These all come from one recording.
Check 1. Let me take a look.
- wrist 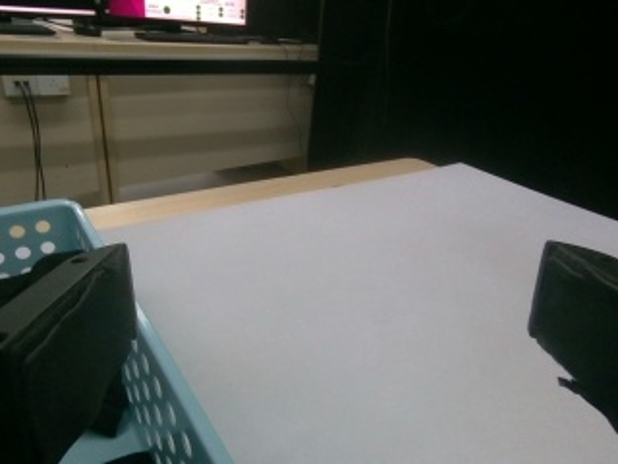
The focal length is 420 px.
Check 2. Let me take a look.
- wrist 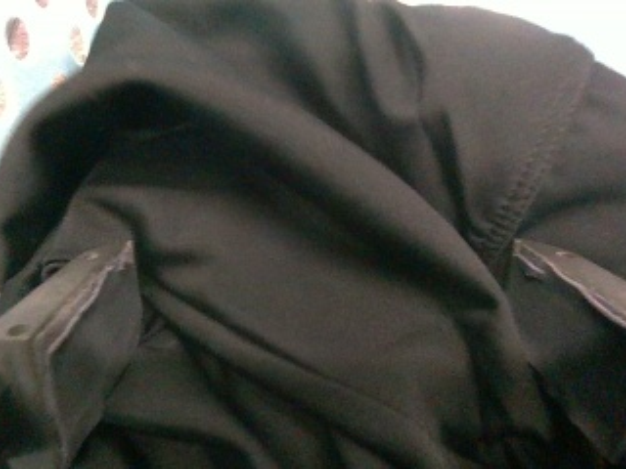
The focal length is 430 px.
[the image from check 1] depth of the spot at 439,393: 280 mm
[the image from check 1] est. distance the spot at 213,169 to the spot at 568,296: 1738 mm
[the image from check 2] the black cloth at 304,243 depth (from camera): 108 mm
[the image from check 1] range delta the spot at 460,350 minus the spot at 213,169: -1417 mm
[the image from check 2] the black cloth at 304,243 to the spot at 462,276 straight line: 38 mm
